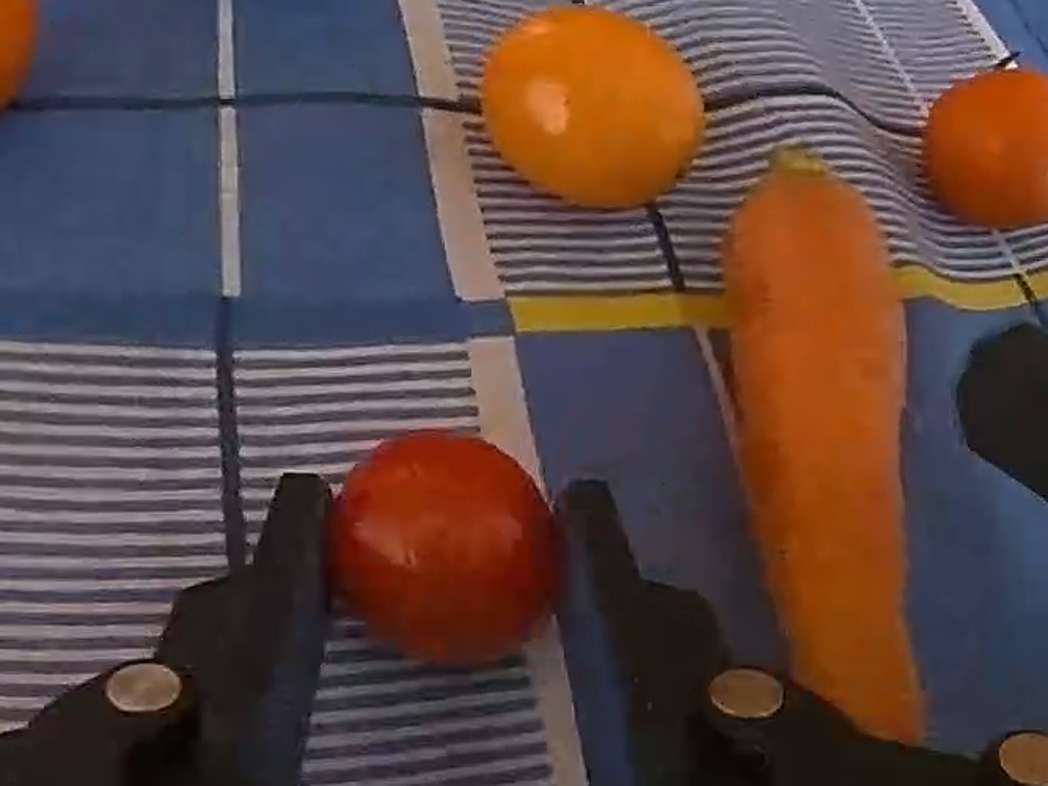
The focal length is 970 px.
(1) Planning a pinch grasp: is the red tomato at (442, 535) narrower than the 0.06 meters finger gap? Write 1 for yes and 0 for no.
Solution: 1
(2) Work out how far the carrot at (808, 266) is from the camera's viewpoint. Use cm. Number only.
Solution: 15
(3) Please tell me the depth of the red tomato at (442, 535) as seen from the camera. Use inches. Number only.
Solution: 4
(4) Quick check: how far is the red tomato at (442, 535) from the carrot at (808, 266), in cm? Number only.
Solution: 8
